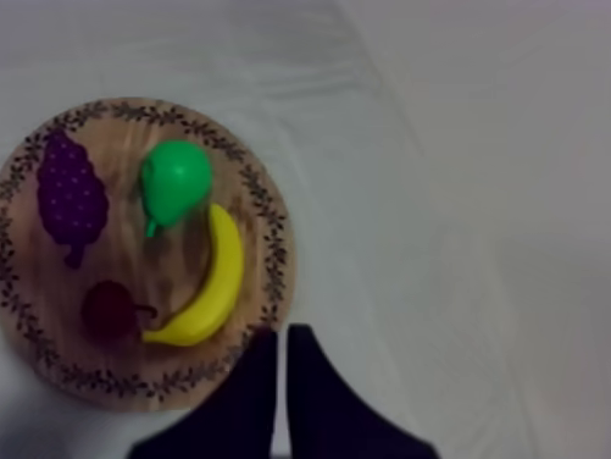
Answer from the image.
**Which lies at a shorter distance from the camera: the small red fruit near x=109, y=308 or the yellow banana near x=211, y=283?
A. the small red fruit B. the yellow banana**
A

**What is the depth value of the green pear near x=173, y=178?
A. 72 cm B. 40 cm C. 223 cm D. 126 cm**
B

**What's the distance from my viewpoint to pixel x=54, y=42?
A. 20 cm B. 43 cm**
B

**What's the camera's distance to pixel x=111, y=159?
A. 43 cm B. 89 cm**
A

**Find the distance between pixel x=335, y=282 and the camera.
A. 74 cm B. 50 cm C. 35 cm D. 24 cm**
B

